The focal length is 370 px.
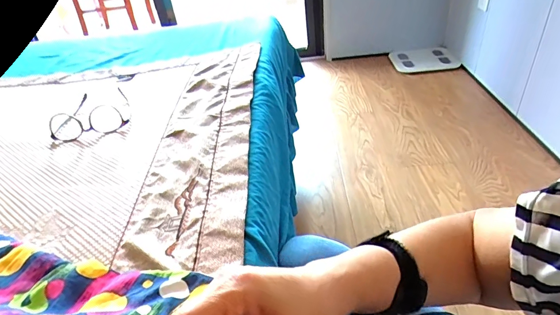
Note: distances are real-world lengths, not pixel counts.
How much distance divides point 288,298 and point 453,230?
19.6 centimetres

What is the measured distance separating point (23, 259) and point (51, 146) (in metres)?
0.302

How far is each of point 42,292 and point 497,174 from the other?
1.421 metres

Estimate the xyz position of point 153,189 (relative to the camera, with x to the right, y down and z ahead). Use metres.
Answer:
(-0.169, 0.043, 0.492)

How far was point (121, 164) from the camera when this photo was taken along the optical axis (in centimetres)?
57.2

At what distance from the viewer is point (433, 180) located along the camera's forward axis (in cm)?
132.5

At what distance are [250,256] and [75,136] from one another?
1.461ft

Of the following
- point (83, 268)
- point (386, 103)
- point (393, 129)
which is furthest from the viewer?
point (386, 103)

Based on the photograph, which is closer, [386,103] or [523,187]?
[523,187]

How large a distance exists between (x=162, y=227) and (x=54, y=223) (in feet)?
0.523

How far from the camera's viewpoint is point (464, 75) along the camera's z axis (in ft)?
6.667

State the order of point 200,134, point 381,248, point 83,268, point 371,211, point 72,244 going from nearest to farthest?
point 381,248, point 83,268, point 72,244, point 200,134, point 371,211

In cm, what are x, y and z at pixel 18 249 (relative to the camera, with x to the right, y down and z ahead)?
(-29.3, 10.3, 41.1)

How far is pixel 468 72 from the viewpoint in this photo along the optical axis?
6.928 feet

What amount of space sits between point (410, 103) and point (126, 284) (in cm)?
165.8

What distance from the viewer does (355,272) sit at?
271 millimetres

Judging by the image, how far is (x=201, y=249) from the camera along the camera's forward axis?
39.0cm

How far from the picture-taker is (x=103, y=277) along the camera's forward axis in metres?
0.360

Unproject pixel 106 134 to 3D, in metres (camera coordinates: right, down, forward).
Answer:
(-0.309, -0.041, 0.653)

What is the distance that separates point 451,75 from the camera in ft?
6.714

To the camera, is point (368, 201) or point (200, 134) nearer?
point (200, 134)

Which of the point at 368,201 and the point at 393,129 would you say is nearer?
the point at 368,201

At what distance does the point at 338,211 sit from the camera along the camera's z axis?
1.219 meters
